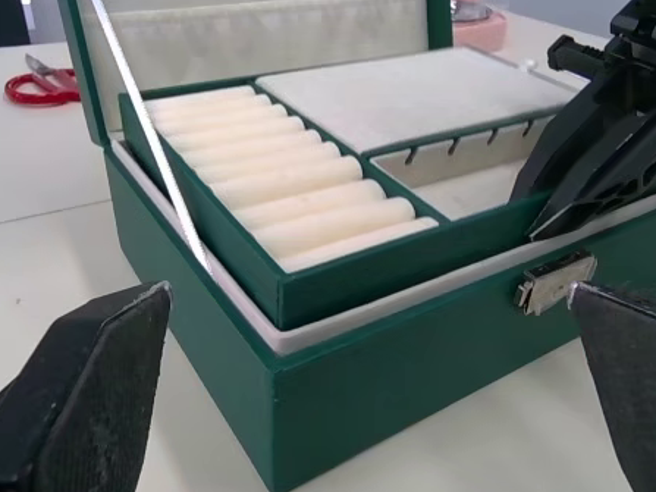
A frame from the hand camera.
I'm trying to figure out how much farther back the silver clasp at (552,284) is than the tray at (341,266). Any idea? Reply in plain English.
Something like 1.7 inches.
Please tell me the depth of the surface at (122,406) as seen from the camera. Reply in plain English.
I'd say 3.0 inches.
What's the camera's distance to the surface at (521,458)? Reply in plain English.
The depth is 8.0 inches.
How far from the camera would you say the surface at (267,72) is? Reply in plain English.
Depth: 12.9 inches.
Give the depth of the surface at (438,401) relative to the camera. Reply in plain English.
About 8.3 inches.
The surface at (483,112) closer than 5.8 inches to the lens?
No
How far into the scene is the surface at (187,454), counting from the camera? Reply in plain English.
Roughly 7.8 inches from the viewpoint.
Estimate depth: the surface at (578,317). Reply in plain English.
It's about 3.7 inches away.
